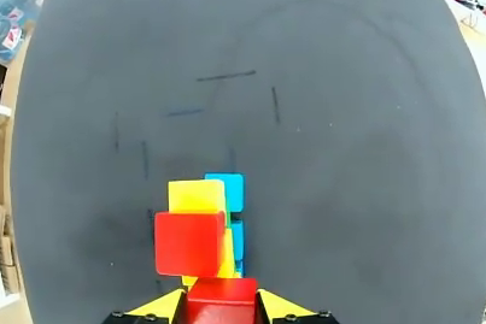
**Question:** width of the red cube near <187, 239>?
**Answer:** About 3.2 centimeters

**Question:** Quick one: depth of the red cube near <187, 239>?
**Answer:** About 11.4 centimeters

